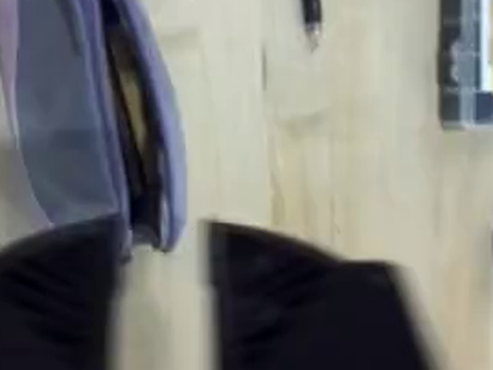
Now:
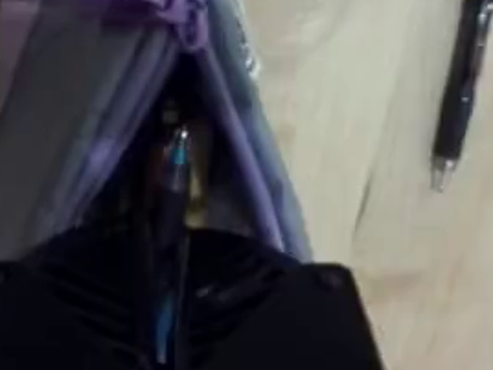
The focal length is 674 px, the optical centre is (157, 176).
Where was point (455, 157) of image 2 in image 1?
[319, 19]
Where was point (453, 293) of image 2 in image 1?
[354, 123]
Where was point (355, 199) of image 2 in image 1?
[257, 67]
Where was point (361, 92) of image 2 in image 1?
out of view
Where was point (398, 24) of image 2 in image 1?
out of view
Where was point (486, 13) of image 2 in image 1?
out of view
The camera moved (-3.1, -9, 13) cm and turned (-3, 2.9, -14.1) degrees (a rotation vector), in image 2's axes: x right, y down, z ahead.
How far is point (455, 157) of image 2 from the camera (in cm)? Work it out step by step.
Match in image 1: (319, 19)
Lens distortion: small
Corrected for the turn = (319, 19) rotated by (3, -2.9, 14.1) degrees = (323, 24)
Disparity in y = 24 - 157 = -133 px
Pixels from centre = 24 - 176 = -152 px
Depth = (focal length * move down - pixels from centre * move ahead) / disparity = (674 * (-9) - (-152) * 13) / (-133) = (-6066 - (-1976)) / (-133) = -4090 / (-133) = 30.8 cm
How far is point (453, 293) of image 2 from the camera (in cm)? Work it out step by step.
Match in image 1: (354, 123)
Lens distortion: small
Corrected for the turn = (354, 123) rotated by (3, -2.9, 14.1) degrees = (330, 134)
Disparity in y = 134 - 293 = -159 px
Pixels from centre = 134 - 176 = -42 px
Depth = (focal length * move down - pixels from centre * move ahead) / disparity = (674 * (-9) - (-42) * 13) / (-159) = (-6066 - (-546)) / (-159) = -5520 / (-159) = 34.7 cm
